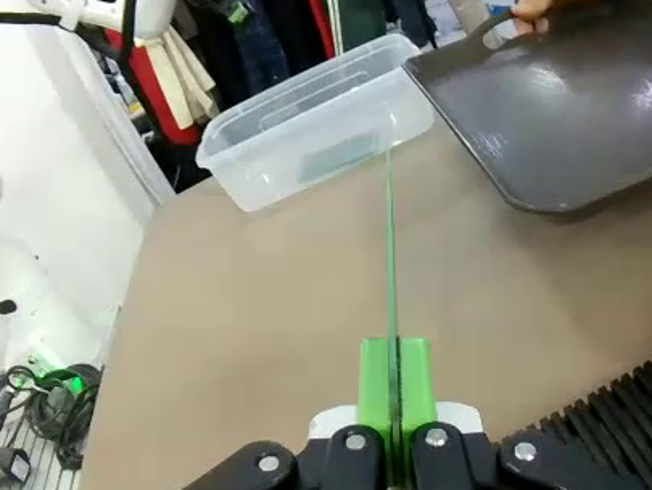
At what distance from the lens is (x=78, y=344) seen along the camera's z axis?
0.916 metres

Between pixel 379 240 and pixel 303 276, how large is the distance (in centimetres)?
8.7

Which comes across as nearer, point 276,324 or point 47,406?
point 276,324

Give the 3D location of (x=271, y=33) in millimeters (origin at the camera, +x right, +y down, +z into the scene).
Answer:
(-185, -671, 1773)

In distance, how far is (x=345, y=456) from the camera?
4.58 inches

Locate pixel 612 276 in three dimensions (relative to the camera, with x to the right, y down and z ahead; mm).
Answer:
(214, 26, 400)

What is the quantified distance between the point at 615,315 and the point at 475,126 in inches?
7.59

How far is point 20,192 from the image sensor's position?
1.827 meters

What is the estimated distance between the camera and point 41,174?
5.966 ft

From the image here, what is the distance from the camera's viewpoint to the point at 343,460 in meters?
0.115

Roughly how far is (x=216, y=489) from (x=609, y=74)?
0.456 metres

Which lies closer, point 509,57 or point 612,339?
point 612,339

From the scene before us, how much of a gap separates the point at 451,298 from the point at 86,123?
171.2cm

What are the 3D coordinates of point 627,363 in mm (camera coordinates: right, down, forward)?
(190, 78, 333)

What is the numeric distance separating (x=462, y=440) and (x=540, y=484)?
20 millimetres

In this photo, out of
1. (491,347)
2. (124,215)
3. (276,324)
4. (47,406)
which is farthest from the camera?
(124,215)

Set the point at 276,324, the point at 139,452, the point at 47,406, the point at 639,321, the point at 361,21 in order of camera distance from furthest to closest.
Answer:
the point at 361,21 > the point at 47,406 > the point at 276,324 > the point at 139,452 > the point at 639,321

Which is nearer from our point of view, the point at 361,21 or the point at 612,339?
the point at 612,339

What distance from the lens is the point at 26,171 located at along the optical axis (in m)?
1.802

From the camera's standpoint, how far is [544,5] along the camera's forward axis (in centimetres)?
56.3

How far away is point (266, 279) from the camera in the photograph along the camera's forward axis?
632mm

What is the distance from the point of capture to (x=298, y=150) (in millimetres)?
728

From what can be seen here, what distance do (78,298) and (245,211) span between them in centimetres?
150.0
